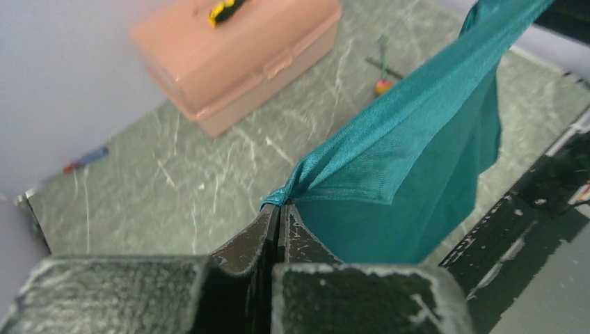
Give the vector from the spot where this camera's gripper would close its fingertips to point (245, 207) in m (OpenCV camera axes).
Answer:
(-0.095, 0.063, 0.474)

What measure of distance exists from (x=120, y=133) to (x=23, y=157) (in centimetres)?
19.1

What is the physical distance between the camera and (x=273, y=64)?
622 millimetres

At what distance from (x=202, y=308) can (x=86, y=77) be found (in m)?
0.733

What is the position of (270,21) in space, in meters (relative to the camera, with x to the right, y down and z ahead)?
(-0.045, -0.280, 0.568)

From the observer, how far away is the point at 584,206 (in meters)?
0.553

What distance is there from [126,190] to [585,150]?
0.910 metres

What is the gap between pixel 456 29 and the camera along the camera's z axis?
77.3 cm

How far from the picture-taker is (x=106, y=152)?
28.22 inches

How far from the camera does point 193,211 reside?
63.2 centimetres

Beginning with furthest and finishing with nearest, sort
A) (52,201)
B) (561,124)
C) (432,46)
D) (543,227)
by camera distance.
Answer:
1. (432,46)
2. (52,201)
3. (561,124)
4. (543,227)

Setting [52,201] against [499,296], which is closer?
[499,296]

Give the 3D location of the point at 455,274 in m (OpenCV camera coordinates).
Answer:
(0.286, 0.187, 0.529)

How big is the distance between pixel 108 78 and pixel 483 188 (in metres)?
0.806

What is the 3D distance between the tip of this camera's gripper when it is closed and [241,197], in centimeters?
49.7

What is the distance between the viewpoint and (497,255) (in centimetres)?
53.3

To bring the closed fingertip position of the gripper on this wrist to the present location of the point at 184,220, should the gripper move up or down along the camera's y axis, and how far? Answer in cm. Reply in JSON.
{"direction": "down", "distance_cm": 9.1}

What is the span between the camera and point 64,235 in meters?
0.636

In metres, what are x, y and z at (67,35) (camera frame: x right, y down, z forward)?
(-0.410, -0.241, 0.537)

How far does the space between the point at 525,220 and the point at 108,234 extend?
0.828 m

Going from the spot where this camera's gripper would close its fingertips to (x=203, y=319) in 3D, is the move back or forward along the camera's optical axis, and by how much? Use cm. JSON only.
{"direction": "back", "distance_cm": 11.5}

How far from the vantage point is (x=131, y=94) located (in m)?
0.695

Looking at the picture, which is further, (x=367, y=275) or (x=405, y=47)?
(x=405, y=47)

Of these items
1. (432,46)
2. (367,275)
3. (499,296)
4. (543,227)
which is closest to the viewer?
(367,275)

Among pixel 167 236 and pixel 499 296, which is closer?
pixel 499 296

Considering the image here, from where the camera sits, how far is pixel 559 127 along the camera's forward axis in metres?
0.628
